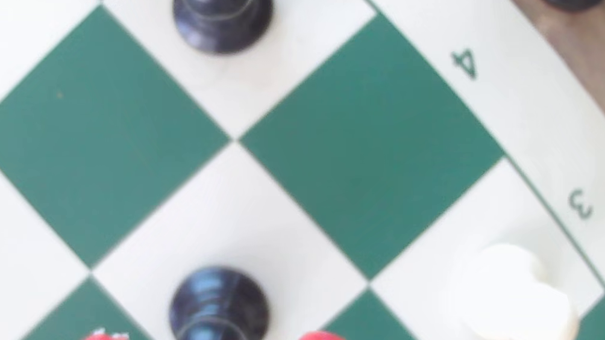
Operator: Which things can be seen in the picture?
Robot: a chessboard, black and white chess pieces, red gripper tips
Operator: Depth-wise, which is further back, point (x=431, y=277) or the pawn at (x=217, y=325)?
Robot: Point (x=431, y=277)
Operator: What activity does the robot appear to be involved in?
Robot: moving or playing chess pieces
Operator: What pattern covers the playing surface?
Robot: green and white checks
Operator: What's the camera's distance to point (x=196, y=309)?
Robot: About 128 millimetres
